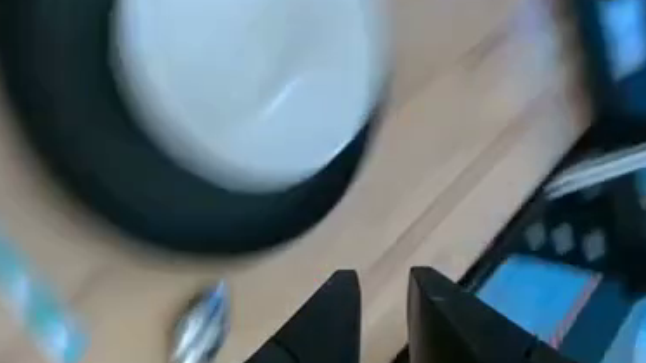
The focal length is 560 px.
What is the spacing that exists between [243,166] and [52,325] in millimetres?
139

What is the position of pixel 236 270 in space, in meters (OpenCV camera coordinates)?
(-0.059, 0.061, 0.380)

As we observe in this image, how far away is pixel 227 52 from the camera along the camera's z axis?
0.327 m

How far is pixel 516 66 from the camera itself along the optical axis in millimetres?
587

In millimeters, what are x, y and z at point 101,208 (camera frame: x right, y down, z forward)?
(-113, 14, 284)

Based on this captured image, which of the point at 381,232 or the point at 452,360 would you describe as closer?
the point at 452,360

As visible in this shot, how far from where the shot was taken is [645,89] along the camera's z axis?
2.156 feet

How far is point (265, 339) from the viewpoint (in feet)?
1.263

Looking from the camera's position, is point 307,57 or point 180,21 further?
point 307,57

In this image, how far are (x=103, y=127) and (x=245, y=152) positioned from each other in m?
0.071

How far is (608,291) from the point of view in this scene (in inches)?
31.09

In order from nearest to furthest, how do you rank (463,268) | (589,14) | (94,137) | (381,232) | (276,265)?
(94,137), (276,265), (381,232), (463,268), (589,14)

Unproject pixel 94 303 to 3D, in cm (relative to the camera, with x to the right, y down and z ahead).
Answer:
(-13.1, 7.0, 31.8)

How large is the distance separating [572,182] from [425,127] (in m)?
0.263

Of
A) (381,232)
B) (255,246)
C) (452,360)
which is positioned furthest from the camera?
(381,232)

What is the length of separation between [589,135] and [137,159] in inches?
23.30

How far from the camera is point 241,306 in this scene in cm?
38.5

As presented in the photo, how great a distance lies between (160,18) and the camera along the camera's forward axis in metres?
0.275

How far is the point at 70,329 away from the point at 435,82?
0.354 metres

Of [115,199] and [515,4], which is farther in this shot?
[515,4]

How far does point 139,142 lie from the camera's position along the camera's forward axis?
0.935ft

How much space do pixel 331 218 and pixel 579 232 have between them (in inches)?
17.48

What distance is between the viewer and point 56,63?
10.36 inches
